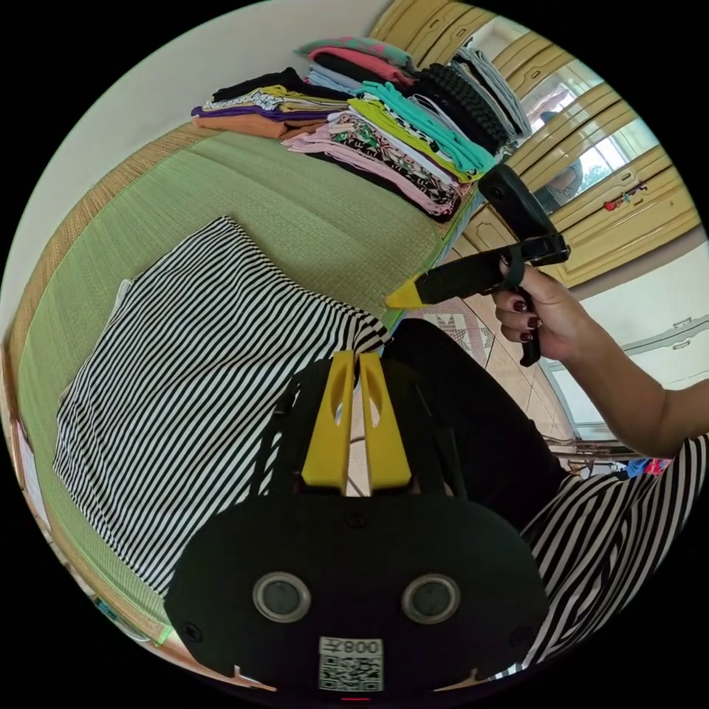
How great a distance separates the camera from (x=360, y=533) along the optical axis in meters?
0.044

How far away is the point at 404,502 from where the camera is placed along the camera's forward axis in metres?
0.051

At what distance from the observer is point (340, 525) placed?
0.149 ft

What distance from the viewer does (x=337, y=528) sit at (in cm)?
4.5
